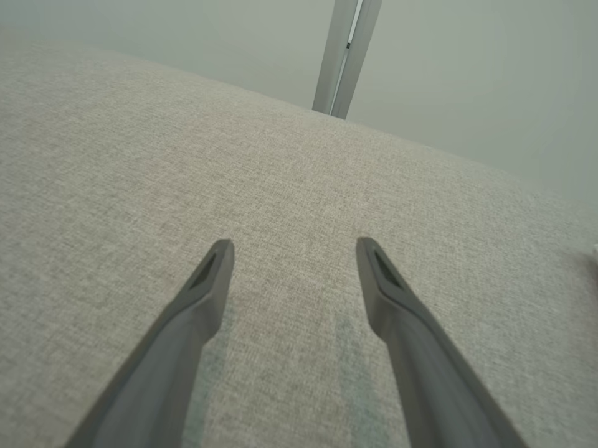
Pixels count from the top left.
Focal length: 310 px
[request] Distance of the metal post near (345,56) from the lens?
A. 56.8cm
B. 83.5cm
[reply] A
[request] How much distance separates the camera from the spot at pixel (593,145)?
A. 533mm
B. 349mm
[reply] A
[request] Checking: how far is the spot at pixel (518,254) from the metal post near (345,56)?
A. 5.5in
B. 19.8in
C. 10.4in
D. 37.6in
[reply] B
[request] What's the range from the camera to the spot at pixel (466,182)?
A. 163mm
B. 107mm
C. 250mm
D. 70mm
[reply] C
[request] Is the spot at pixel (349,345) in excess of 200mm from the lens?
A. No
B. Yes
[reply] A
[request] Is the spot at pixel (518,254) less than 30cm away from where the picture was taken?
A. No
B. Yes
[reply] B
